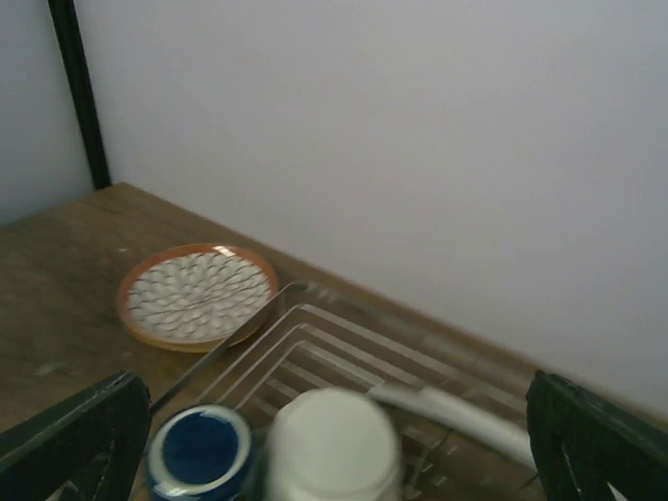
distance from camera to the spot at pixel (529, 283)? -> 52.6 centimeters
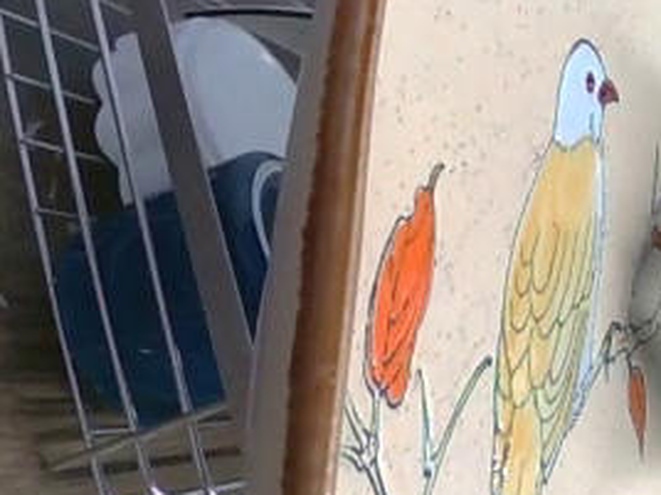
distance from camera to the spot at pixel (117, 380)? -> 33.7 centimeters
